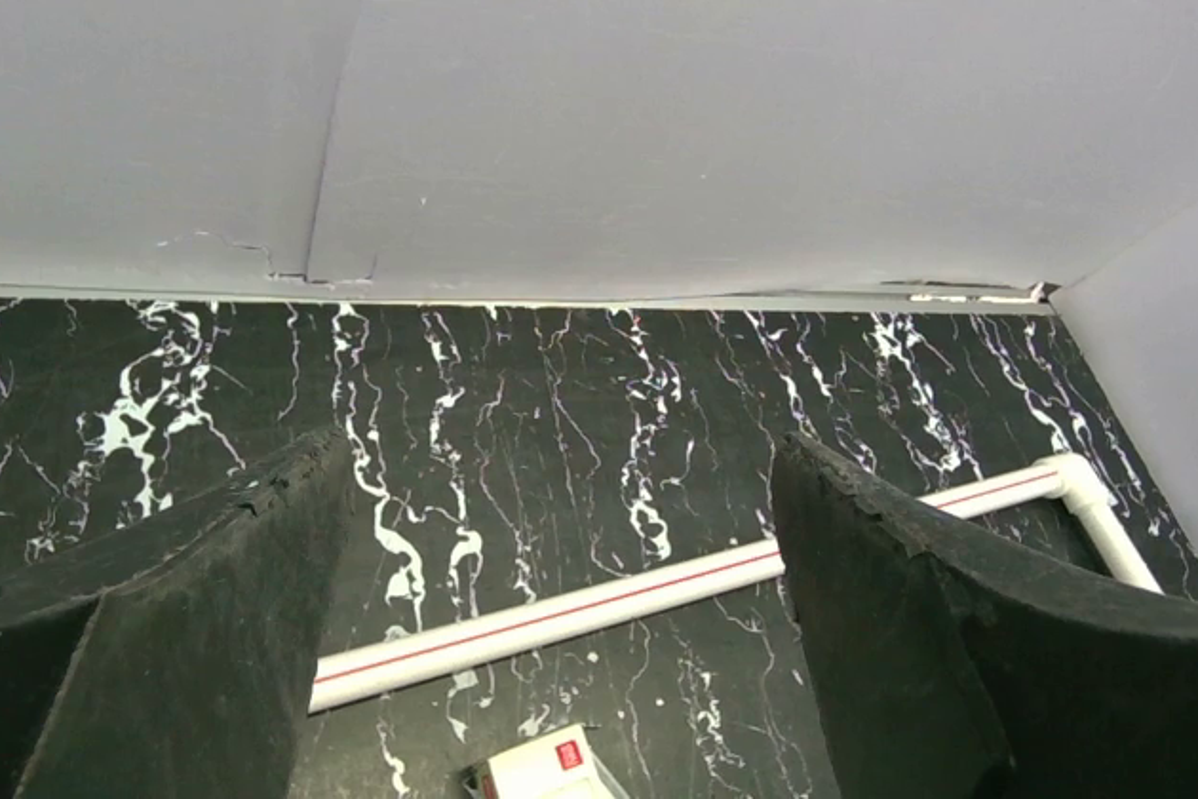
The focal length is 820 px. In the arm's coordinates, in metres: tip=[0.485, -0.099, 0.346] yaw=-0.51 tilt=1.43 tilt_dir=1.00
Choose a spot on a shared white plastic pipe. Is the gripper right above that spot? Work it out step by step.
Shared white plastic pipe: pixel (360, 674)
Where the gripper would land: (330, 710)
Gap right in the picture ≈ 0.010 m
Gap up in the picture ≈ 0.015 m
Picture right, in the arm's axes = (cos(yaw), sin(yaw)) = (cos(-0.51), sin(-0.51)) = (0.873, -0.488)
Picture up, in the arm's axes = (-sin(yaw), cos(yaw)) = (0.488, 0.873)
Move = gap right * picture right + gap up * picture up = 0.010 * (0.873, -0.488) + 0.015 * (0.488, 0.873) = (0.016, 0.008) m
New position = tip + move = (0.485, -0.099) + (0.016, 0.008) = (0.501, -0.091) m
Length of the move = sqrt(0.016^2 + 0.008^2) = 0.018 m
Lined up (within 0.02 m)? 0.018 < 0.02, so yes
